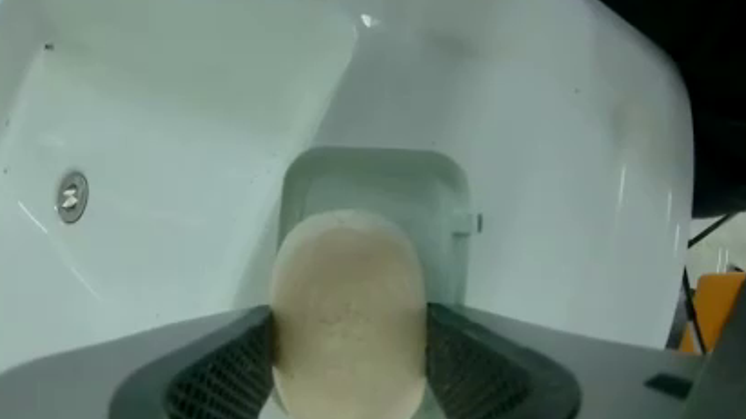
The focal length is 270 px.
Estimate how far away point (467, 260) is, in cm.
11.0
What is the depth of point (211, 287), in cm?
10.9
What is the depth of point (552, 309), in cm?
10.3
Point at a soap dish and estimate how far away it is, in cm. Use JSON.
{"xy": [380, 184], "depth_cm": 11.3}
